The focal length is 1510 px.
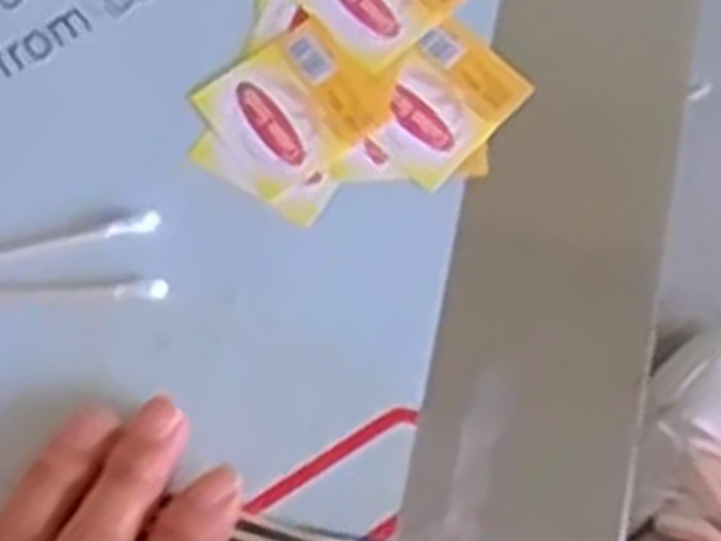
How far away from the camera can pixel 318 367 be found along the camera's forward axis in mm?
402

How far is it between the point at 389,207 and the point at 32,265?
0.099 metres

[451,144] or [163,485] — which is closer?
[163,485]

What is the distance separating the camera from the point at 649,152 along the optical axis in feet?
1.368

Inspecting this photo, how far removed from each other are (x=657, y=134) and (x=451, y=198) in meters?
0.059

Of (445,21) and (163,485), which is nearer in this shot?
(163,485)

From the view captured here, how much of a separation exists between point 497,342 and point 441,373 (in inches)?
0.67

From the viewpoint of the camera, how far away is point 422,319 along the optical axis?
407 mm

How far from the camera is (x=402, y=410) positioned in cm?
39.8

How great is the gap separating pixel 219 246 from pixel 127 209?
2.7cm

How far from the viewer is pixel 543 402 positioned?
397 millimetres

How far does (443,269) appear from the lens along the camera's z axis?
411mm

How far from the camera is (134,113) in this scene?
41.9 centimetres

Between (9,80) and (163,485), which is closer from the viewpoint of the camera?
(163,485)

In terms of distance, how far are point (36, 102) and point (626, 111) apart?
0.164 m

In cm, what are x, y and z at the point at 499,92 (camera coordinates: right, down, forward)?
(3.9, -5.0, 42.5)

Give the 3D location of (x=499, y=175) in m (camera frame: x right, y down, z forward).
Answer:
(0.038, -0.026, 0.418)

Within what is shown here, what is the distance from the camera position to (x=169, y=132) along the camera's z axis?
0.418 metres

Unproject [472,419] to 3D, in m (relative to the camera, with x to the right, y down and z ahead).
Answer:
(0.029, 0.039, 0.396)

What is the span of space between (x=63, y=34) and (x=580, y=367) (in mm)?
173

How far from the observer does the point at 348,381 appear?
40.0 cm
